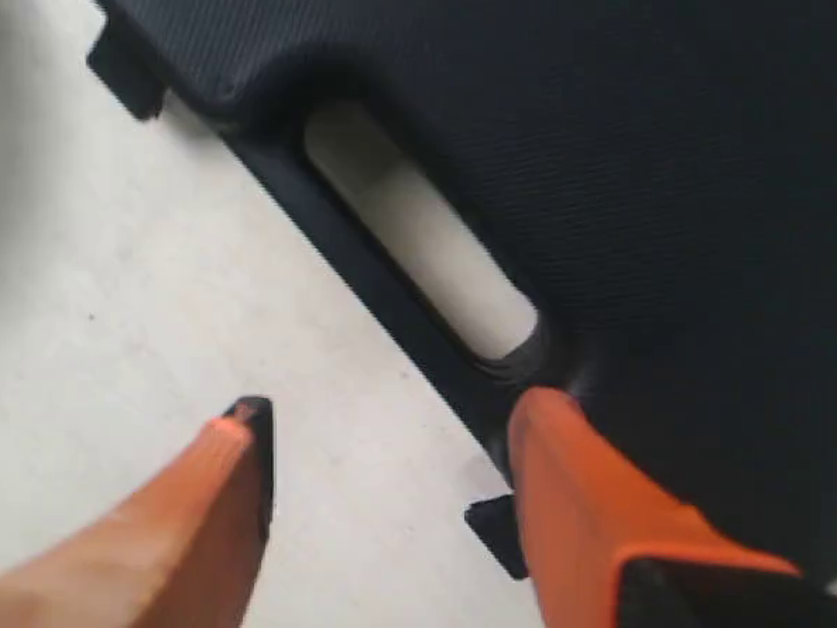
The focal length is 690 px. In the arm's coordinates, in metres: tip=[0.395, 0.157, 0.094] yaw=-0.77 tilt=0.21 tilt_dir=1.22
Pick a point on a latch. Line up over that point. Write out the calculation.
Latch: at (496, 529)
Going straight down, the gripper lands at: (417, 339)
Offset right in the image: about 0.025 m
Offset up in the image: about -0.061 m
Image right, in the arm's axes = (cos(yaw), sin(yaw)) = (cos(-0.77), sin(-0.77)) = (0.718, -0.696)
Image up, in the arm's axes = (-sin(yaw), cos(yaw)) = (0.696, 0.718)
Move = offset right * image right + offset up * image up = 0.025 * (0.718, -0.696) + (-0.061) * (0.696, 0.718) = (-0.025, -0.061) m
New position = tip + move = (0.395, 0.157) + (-0.025, -0.061) = (0.370, 0.096) m
Distance to move = sqrt((-0.025)^2 + (-0.061)^2) = 0.066 m
Lined up already (within 0.02 m)? 0.066 >= 0.02, so no
